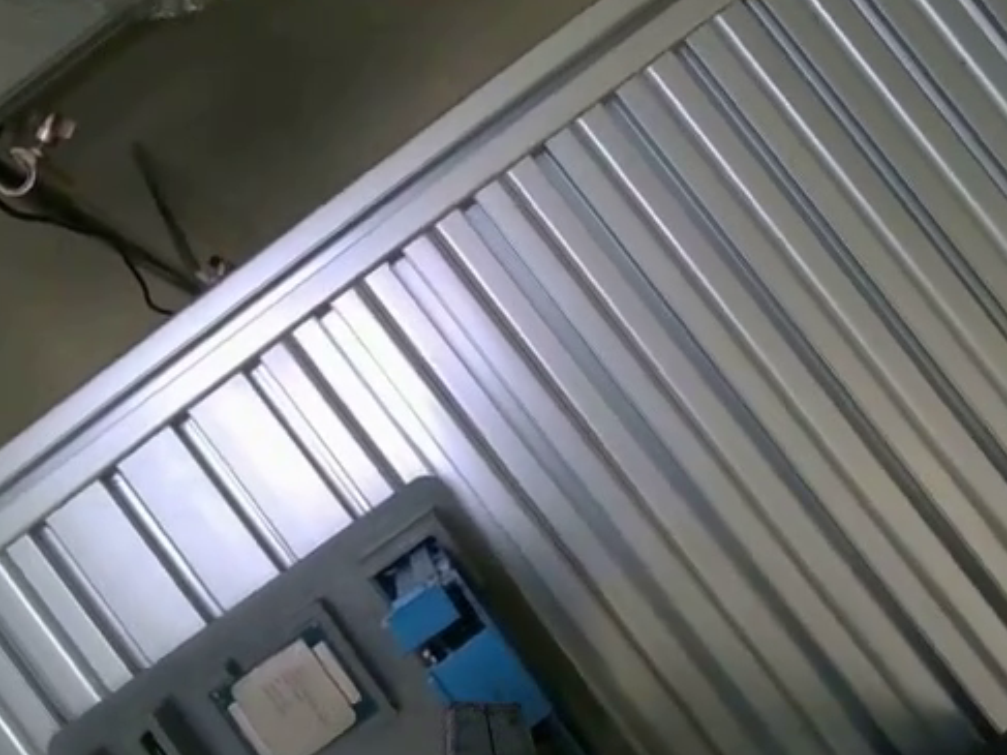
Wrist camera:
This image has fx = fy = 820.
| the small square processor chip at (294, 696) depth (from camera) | 33 cm |
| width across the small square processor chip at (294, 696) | 5 cm |
